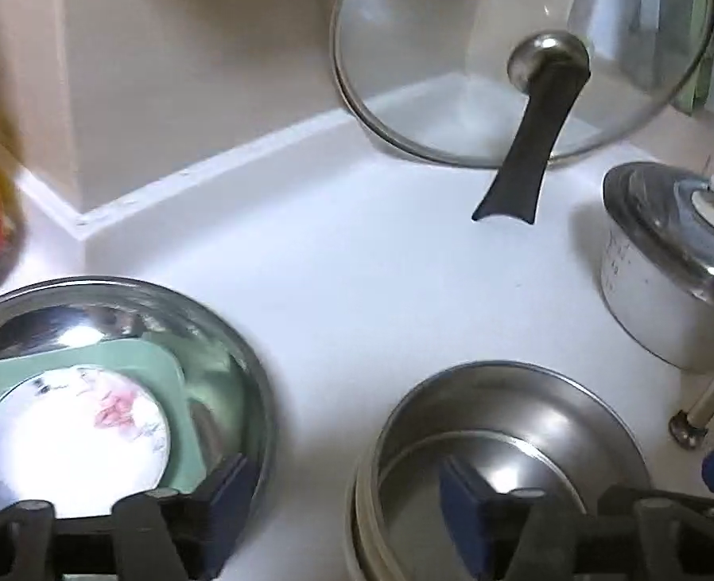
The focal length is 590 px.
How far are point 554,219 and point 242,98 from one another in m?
0.30

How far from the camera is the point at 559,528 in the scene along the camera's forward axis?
0.281ft

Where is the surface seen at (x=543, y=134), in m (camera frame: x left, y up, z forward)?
(-0.147, 0.125, 0.442)

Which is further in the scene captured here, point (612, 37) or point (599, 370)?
point (612, 37)

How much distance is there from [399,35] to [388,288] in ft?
0.82

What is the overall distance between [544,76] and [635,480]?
0.31 meters

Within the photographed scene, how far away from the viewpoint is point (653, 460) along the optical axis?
332 millimetres

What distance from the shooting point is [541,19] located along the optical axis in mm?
557

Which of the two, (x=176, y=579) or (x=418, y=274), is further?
(x=418, y=274)

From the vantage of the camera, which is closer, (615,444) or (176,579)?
(176,579)

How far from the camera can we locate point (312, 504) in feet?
0.92

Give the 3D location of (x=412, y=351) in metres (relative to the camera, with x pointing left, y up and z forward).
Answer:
(-0.035, -0.038, 0.373)

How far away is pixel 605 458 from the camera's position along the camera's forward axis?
227 mm

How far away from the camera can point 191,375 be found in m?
0.31

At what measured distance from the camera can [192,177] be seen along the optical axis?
0.39 meters

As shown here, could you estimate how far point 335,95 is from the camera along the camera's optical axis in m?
0.48

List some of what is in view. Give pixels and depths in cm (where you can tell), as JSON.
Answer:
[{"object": "small white plate", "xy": [69, 430], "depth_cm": 27.8}, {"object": "deeper steel bowl", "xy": [502, 446], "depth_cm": 26.0}, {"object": "glass lid", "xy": [521, 17]}, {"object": "steel lid", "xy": [689, 263], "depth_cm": 34.8}]

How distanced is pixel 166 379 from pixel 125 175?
0.438 feet
